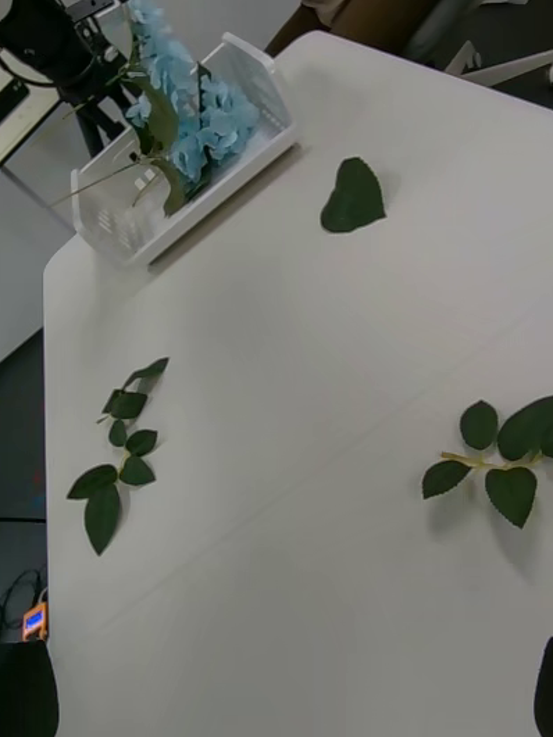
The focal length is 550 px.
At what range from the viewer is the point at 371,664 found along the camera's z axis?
0.359 metres

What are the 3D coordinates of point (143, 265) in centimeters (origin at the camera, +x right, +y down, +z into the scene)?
(-21.5, -16.7, 89.5)

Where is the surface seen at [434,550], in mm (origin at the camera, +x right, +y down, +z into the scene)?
(111, 129, 379)

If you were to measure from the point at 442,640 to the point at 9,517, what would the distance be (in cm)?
222.7

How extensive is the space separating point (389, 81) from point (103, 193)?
1.718ft

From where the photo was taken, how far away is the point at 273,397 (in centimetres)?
55.6

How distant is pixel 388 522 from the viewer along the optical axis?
0.410m

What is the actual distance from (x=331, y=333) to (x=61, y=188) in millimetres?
2326

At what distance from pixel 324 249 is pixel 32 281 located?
2.463 meters

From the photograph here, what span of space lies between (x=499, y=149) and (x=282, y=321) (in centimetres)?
29.1

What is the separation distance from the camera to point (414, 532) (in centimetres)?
39.5

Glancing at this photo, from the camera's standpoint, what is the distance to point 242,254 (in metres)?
0.744

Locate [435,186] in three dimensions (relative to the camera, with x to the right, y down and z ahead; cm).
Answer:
(17.4, -19.9, 60.0)

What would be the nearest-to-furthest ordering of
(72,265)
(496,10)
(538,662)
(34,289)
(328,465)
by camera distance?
(538,662), (328,465), (72,265), (496,10), (34,289)

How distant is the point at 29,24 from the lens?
65.3 centimetres

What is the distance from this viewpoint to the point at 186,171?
862mm

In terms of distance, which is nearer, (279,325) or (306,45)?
(279,325)

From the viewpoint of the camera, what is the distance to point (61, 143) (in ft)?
7.835

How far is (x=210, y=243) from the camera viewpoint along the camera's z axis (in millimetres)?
812

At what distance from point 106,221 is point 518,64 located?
4.794ft

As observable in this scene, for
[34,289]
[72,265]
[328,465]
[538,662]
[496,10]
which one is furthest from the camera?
[34,289]

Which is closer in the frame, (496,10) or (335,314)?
(335,314)

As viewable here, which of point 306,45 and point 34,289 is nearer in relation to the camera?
point 306,45
